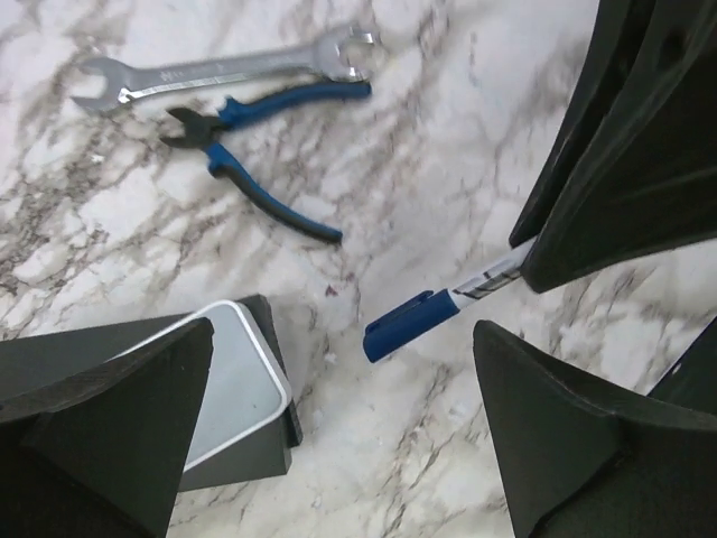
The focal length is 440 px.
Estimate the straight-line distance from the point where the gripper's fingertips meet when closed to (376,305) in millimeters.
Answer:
162

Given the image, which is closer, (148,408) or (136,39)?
(148,408)

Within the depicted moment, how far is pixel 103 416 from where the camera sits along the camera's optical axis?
0.283 ft

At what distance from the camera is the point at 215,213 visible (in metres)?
0.316

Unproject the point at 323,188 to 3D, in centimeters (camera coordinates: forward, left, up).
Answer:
(32.1, 2.8, 6.2)

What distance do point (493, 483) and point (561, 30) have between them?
0.345 metres

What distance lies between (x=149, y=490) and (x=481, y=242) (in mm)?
265

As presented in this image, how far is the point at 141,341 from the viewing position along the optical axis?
252 mm

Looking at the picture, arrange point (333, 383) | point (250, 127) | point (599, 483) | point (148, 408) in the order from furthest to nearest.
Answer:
1. point (250, 127)
2. point (333, 383)
3. point (148, 408)
4. point (599, 483)

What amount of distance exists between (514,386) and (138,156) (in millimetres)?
313

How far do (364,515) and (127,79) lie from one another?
0.353 metres

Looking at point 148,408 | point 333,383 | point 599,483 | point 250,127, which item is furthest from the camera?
point 250,127

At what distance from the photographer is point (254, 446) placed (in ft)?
0.804

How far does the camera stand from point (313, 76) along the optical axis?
0.330m

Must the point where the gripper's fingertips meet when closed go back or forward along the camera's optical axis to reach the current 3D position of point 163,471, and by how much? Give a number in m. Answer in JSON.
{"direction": "back", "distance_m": 0.037}

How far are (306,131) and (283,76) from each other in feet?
0.153

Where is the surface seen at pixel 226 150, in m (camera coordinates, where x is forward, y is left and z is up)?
(0.303, 0.094, 0.085)

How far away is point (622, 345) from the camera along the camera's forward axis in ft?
1.024

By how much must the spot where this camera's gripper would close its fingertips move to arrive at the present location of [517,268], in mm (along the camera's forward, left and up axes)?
(11, -63, 21)

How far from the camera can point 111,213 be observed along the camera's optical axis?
31.3 cm

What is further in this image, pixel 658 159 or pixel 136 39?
pixel 136 39

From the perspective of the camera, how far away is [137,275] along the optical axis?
308 mm

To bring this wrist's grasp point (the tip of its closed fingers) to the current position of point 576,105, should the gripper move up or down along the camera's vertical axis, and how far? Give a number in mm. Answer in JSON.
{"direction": "up", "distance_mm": 74}

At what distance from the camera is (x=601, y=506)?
0.235ft

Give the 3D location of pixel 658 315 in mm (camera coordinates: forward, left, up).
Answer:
(316, -215, -30)

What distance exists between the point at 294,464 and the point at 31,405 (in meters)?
0.242
